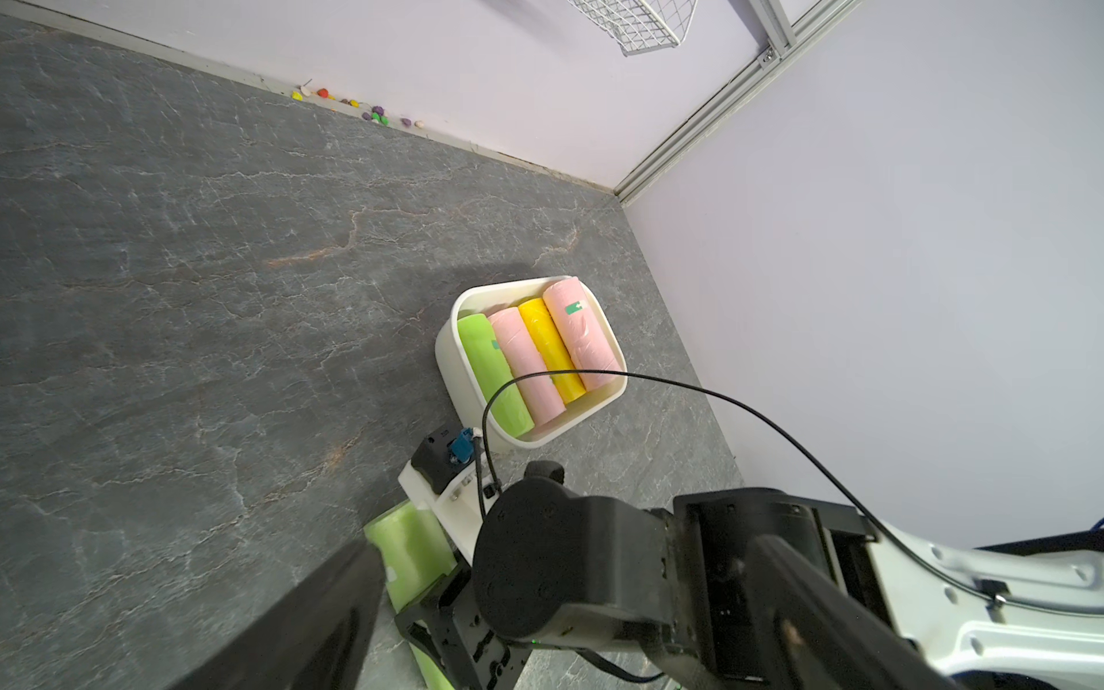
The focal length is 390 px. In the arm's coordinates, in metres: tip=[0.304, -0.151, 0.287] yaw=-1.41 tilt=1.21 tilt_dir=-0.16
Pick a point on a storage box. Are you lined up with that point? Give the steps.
Storage box: pixel (446, 364)
Going straight down, the gripper lands at: (295, 610)
Gap right in the picture ≈ 0.061 m
Gap up in the picture ≈ 0.196 m
Picture right, in the arm's axes = (cos(yaw), sin(yaw)) = (cos(-1.41), sin(-1.41)) = (0.160, -0.987)
Picture up, in the arm's axes = (-sin(yaw), cos(yaw)) = (0.987, 0.160)
Move = gap right × picture right + gap up × picture up = 0.061 × (0.160, -0.987) + 0.196 × (0.987, 0.160) = (0.203, -0.029) m
Goal = tip + move = (0.304, -0.151) + (0.203, -0.029) = (0.507, -0.180) m
Distance to move = √(0.203² + (-0.029)²) = 0.205 m
Lined up (within 0.02 m)? 0.205 ≥ 0.02, so no
